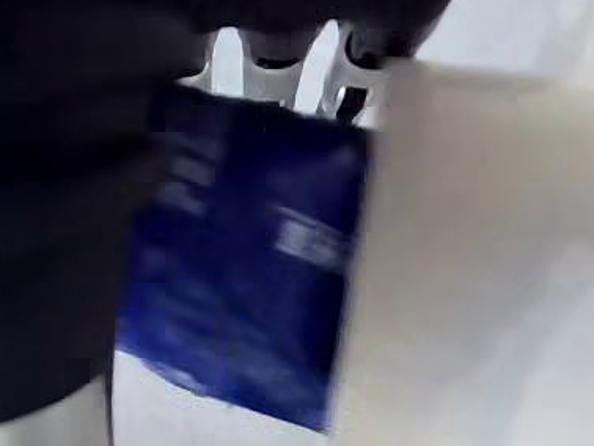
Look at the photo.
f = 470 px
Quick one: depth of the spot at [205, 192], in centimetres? About 8.4 centimetres from the camera.
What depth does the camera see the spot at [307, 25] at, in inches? Somewhere near 3.3 inches.
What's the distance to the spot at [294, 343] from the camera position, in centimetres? About 8.8 centimetres.
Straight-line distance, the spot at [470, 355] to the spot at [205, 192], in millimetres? Just about 50 millimetres.
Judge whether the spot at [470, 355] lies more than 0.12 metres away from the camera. no
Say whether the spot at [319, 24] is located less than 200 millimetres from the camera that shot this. yes
